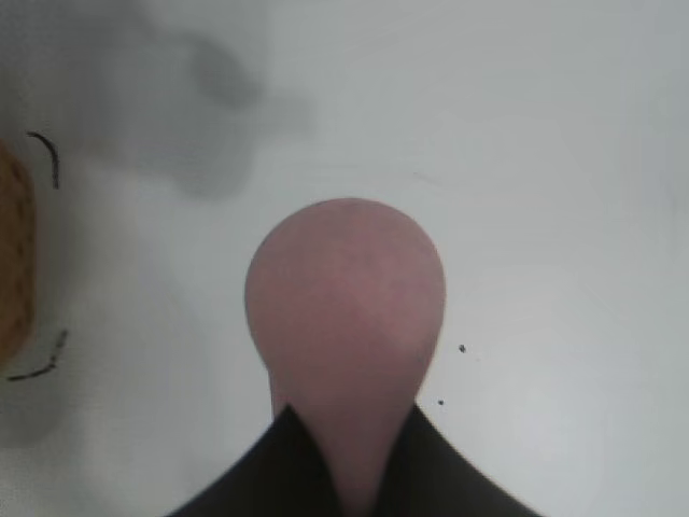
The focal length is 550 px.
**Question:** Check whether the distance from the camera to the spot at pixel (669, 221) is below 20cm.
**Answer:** No

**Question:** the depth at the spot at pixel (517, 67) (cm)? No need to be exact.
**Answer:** About 34cm

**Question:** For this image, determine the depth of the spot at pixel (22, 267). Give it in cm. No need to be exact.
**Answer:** About 33cm

